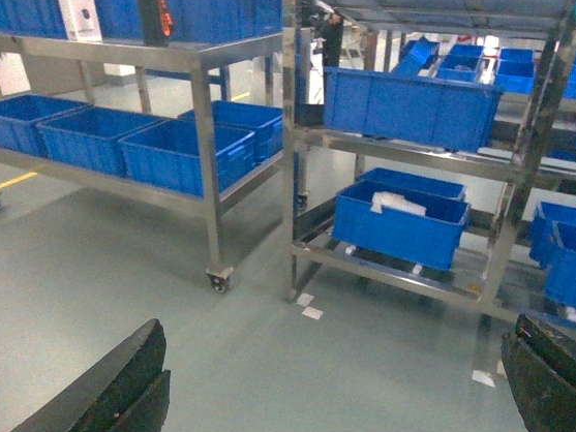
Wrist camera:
The shelf at (291, 180) — depth, in centimeters? Reply in plain English.
The depth of the shelf at (291, 180) is 133 centimetres.

The point at (385, 221) is how far from the camera, in centimeters? Reply in plain English.
The point at (385, 221) sits 137 centimetres from the camera.

So how far is the point at (385, 221) from the shelf at (291, 180), in centimeters? Reply in plain English.
The segment joining the point at (385, 221) and the shelf at (291, 180) has a length of 34 centimetres.

Looking at this photo, what's the depth of the point at (316, 332), in centimeters? Reply in plain English.
The point at (316, 332) sits 146 centimetres from the camera.

Find which of the point at (526, 401) and the point at (288, 234) lies farther from the camera. Reply in plain English.
Given the point at (526, 401) and the point at (288, 234), the farther one from the lens is the point at (288, 234).

Which is nearer in depth, the point at (237, 128) or the point at (540, 253)? Reply in plain English.
Comparing how far the point at (237, 128) and the point at (540, 253) are from the camera, the nearer is the point at (540, 253).

Give the depth of the point at (97, 34) relative to the camera. Use centimeters. Reply in plain English.
The point at (97, 34) lies at roughly 156 centimetres from the camera.

What is the direct line distance between the point at (316, 332) and the point at (540, 253), in centimeters? Reply in plain English.
The actual distance between the point at (316, 332) and the point at (540, 253) is close to 83 centimetres.

